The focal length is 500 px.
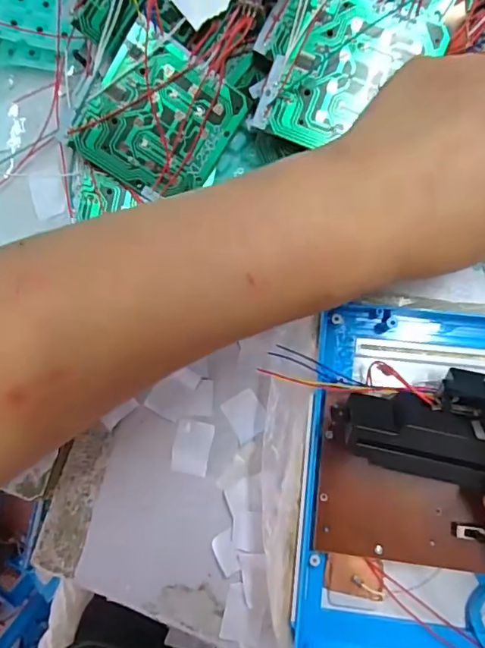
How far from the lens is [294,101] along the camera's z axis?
0.244 m

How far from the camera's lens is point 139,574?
27.2cm

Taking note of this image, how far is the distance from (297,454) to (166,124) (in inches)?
7.02

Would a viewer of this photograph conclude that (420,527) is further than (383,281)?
Yes

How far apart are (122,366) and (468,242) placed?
0.416 feet

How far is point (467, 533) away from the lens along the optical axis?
211mm

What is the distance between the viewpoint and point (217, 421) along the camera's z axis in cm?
27.3

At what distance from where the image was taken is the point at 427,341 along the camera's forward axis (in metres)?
0.240

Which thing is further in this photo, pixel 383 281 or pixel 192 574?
pixel 192 574

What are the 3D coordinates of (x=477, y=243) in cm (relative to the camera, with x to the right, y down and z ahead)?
(8.3, -2.9, 17.7)

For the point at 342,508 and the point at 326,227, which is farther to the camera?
the point at 342,508

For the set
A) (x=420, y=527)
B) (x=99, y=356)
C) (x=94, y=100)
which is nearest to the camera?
(x=99, y=356)

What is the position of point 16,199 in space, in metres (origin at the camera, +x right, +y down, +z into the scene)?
(-0.130, -0.071, 0.286)

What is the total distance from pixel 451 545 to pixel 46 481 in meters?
0.203

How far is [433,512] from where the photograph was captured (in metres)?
0.220

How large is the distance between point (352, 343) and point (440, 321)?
1.71 inches

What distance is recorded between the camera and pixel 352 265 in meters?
0.167

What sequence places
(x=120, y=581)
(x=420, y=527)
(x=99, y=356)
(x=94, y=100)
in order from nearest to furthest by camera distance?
(x=99, y=356) → (x=420, y=527) → (x=94, y=100) → (x=120, y=581)

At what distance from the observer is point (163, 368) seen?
0.567 ft

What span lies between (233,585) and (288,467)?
0.263 feet

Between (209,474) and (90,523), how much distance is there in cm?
7.3

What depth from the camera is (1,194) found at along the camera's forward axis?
288 millimetres

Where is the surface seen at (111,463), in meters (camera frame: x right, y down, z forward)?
(-0.074, 0.078, 0.279)
